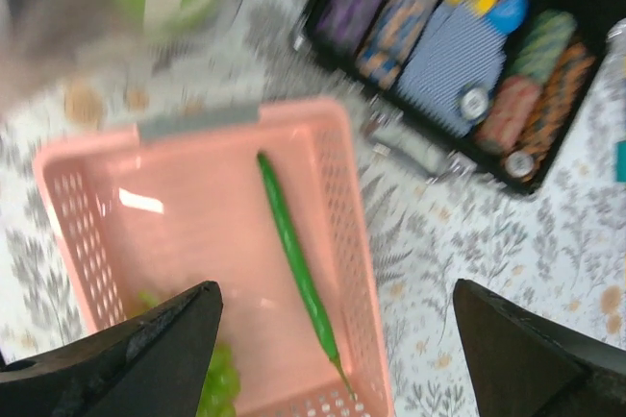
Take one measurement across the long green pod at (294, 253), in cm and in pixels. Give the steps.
Real span ≈ 23.1 cm
Opposite edges: (258, 154), (339, 374)
Span in the image = √((339 - 258)² + (374 - 154)²) = 234 px
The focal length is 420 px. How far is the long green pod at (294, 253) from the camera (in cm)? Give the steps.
Distance from the camera = focal length × real span / span in the image = 420 × 23.1 / 234 = 41.5 cm
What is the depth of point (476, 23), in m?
0.39
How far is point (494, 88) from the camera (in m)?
0.41
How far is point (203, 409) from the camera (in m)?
0.37
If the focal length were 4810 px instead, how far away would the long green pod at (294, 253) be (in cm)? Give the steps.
Distance from the camera = focal length × real span / span in the image = 4810 × 23.1 / 234 = 474.8 cm
